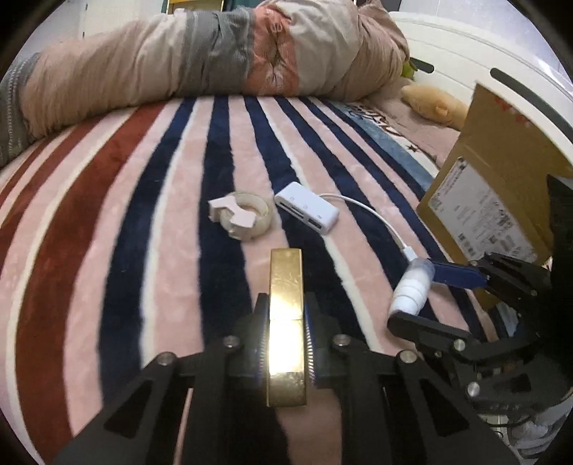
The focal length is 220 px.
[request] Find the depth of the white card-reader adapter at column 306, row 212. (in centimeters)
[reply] 17.7 cm.
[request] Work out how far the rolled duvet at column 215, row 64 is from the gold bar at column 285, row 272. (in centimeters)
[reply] 45.3 cm.
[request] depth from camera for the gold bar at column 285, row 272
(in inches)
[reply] 4.8 in.
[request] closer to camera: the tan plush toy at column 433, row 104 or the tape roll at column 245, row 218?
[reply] The tape roll.
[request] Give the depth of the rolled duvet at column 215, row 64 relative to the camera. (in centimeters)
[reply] 32.3 cm.
